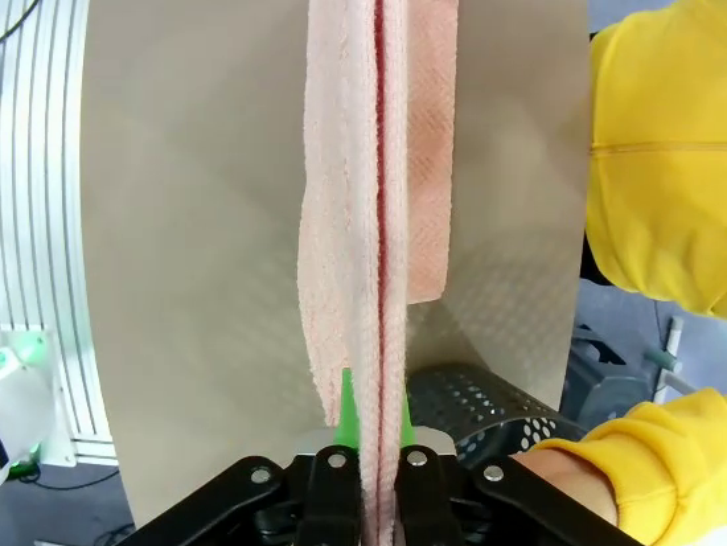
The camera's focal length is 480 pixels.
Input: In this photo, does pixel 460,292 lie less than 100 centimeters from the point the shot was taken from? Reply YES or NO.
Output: YES
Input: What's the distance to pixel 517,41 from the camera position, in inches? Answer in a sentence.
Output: The z-distance from the camera to pixel 517,41 is 19.6 inches.
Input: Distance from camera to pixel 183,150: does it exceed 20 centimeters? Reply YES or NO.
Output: YES
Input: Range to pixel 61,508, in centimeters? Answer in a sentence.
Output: The estimated depth of pixel 61,508 from the camera is 153.8 centimeters.
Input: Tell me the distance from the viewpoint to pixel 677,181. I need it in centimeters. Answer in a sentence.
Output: The estimated depth of pixel 677,181 from the camera is 40.4 centimeters.
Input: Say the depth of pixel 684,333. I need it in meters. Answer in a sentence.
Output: From where the picture was taken, pixel 684,333 is about 1.723 meters away.
